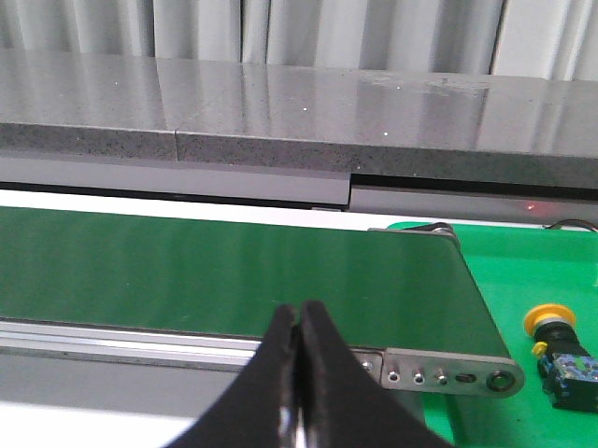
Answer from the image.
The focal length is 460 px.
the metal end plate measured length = 81 millimetres
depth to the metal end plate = 270 millimetres
